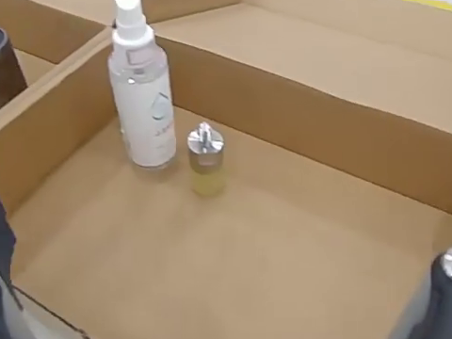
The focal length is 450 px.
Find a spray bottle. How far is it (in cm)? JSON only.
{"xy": [141, 105], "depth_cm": 31.3}
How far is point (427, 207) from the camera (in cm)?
33.3
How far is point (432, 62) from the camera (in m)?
0.450
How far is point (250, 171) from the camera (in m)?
0.359
